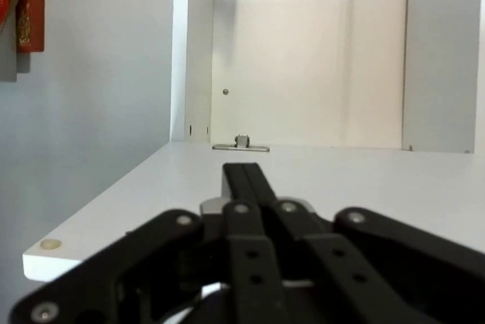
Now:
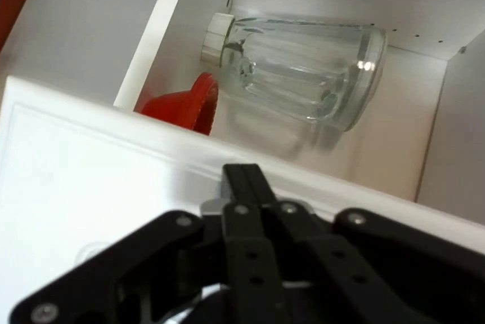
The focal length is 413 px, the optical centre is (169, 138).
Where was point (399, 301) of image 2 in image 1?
on the gripper
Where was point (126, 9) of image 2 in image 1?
out of view
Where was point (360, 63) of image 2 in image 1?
out of view
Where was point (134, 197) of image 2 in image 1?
out of view
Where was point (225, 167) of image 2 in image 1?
on the gripper
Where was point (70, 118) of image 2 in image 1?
out of view
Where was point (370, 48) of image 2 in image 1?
out of view
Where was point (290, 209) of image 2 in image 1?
on the gripper
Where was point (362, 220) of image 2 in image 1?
on the gripper
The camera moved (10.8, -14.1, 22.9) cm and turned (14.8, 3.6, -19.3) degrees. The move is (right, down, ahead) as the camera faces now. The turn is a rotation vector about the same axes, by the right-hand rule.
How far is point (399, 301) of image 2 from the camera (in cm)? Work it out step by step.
Match in image 1: it moves with the camera, so can't triangulate
Estimated depth ≈ 7.9 cm
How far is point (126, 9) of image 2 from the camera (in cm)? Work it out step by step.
Match in image 1: out of view, so can't triangulate
Estimated depth ≈ 75.9 cm
